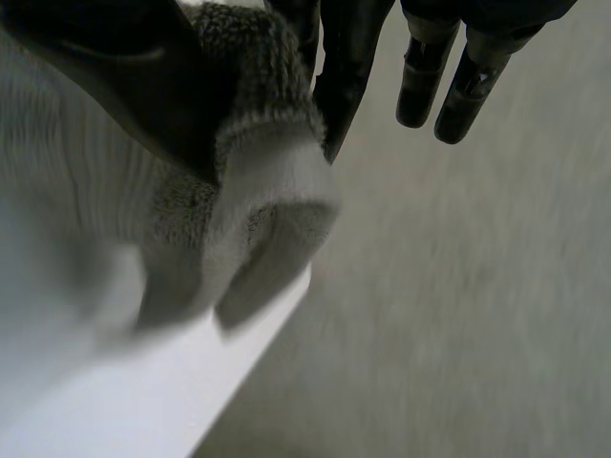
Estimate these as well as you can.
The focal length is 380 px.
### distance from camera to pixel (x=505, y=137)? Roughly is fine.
21 in

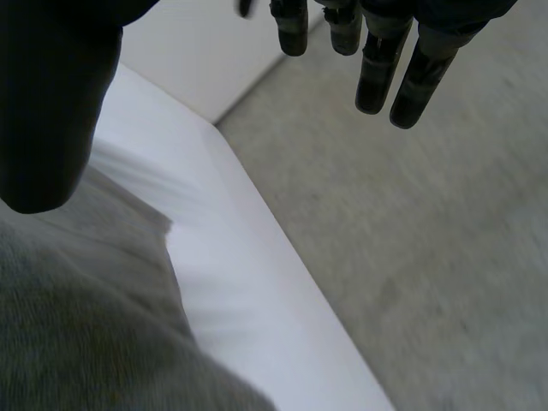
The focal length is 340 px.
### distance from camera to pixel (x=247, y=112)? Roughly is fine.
34 in

